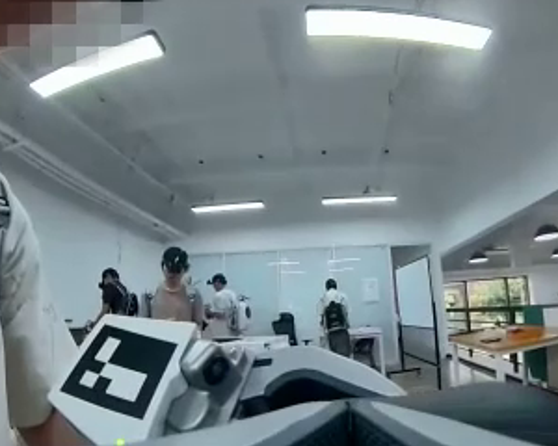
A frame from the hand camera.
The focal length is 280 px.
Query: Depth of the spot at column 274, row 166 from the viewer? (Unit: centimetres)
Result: 511.2 centimetres.
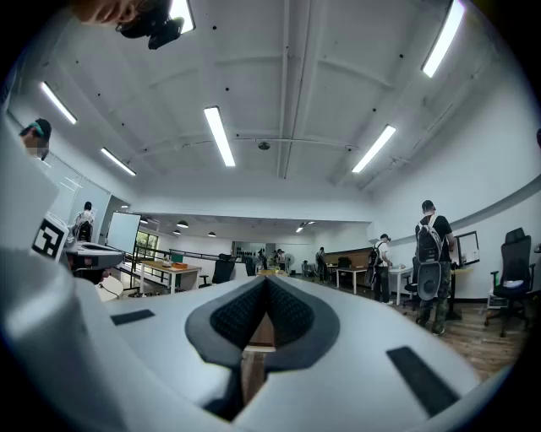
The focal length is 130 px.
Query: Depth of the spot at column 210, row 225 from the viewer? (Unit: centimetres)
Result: 585.7 centimetres.
